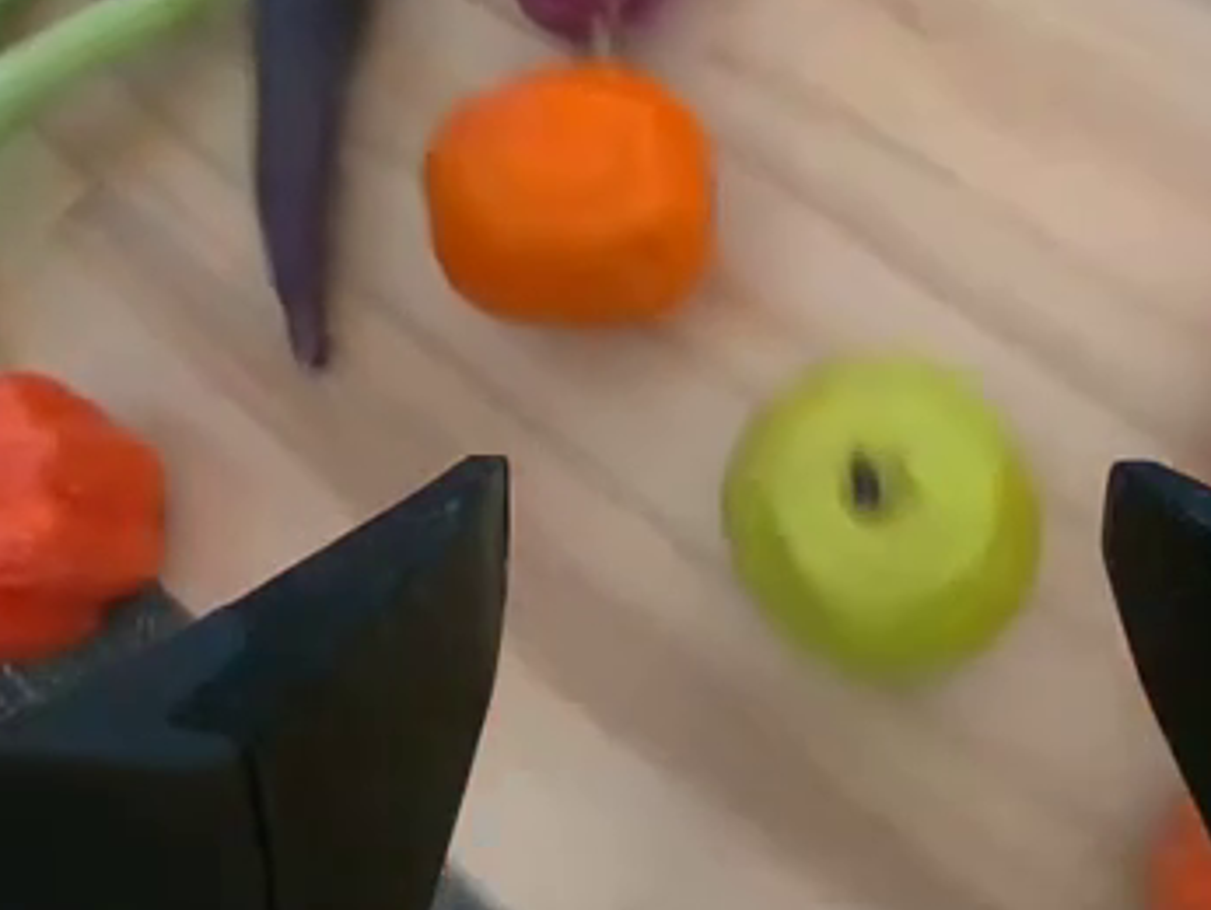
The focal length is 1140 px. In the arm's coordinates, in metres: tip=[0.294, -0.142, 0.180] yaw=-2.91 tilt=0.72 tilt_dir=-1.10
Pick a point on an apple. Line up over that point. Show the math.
Apple: pixel (883, 523)
Going straight down, the gripper lands at: (900, 610)
Gap right in the image ≈ -0.002 m
Gap up in the image ≈ 0.017 m
Image right, in the arm's axes = (cos(yaw), sin(yaw)) = (cos(-2.91), sin(-2.91)) = (-0.973, -0.230)
Image up, in the arm's axes = (-sin(yaw), cos(yaw)) = (0.230, -0.973)
Move = gap right · image right + gap up · image up = -0.002 · (-0.973, -0.230) + 0.017 · (0.230, -0.973) = (0.006, -0.016) m
Target = tip + move = (0.294, -0.142) + (0.006, -0.016) = (0.300, -0.158) m
Length of the move = √(0.006² + (-0.016)²) = 0.017 m
Lined up already (within 0.02 m)? 0.017 < 0.02, so yes
